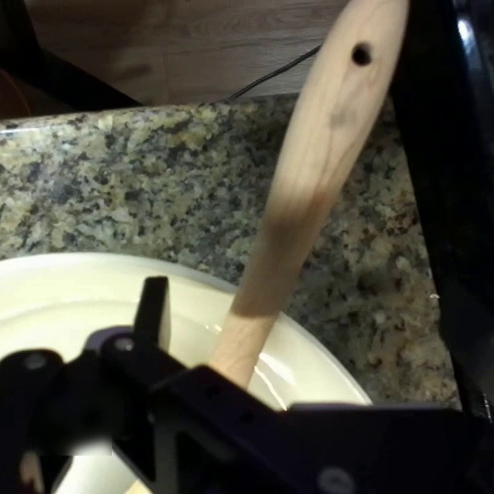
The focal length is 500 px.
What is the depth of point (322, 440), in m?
0.078
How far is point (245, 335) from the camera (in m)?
0.171
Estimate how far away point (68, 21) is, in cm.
119.2
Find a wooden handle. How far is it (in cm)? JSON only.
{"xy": [341, 98], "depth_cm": 13.6}
